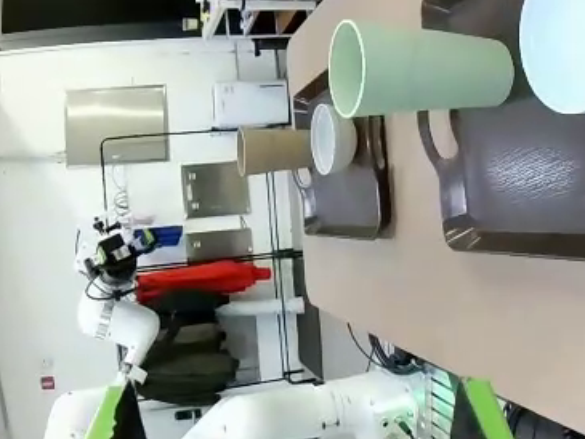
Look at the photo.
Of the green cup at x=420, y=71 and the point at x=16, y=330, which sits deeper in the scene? The point at x=16, y=330 is further.
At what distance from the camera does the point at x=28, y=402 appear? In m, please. That's 4.64 m.
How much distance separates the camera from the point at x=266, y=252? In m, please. Depth: 5.28 m.
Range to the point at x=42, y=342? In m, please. I'd estimate 4.71 m.
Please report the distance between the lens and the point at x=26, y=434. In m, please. Looks like 4.62 m.
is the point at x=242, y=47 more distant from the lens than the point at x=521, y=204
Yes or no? Yes
